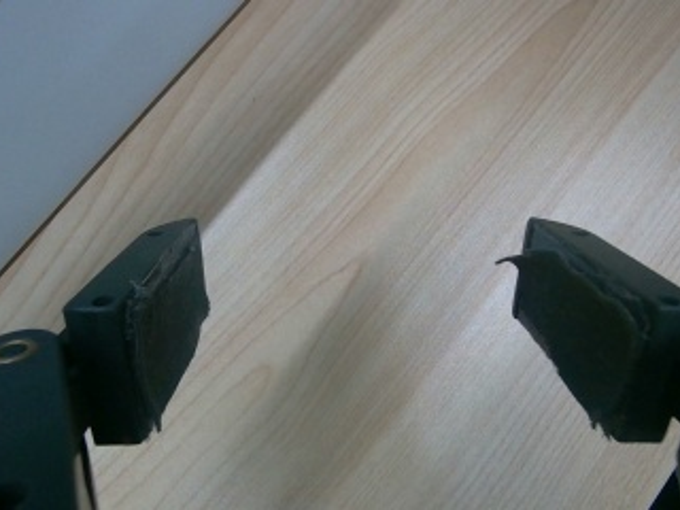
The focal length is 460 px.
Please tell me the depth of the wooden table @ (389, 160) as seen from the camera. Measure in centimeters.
The wooden table @ (389, 160) sits about 16.8 cm away.
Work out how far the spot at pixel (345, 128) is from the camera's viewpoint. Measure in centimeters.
Roughly 17.0 cm.
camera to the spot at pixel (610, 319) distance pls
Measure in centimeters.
7.7 cm.
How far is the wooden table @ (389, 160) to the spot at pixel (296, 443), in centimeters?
approx 10.3 cm
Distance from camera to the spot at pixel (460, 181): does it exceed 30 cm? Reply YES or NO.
NO
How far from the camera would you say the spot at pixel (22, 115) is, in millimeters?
115 mm from the camera.
